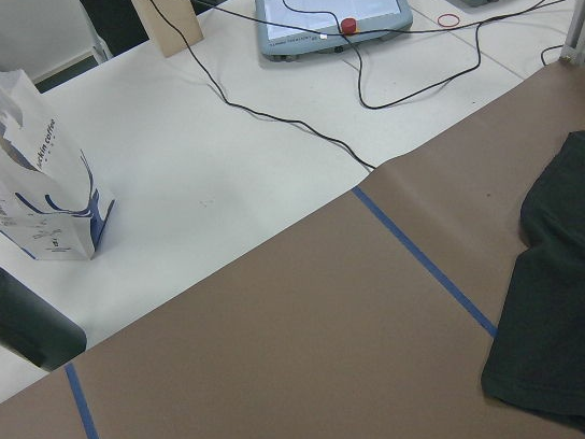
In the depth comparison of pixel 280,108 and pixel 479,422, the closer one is pixel 479,422.
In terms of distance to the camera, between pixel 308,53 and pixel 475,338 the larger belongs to pixel 308,53.
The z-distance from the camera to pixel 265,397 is 0.514 meters.
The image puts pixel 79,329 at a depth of 0.699 meters.
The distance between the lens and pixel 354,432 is 0.478 meters.
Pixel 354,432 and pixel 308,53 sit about 0.740 meters from each other.
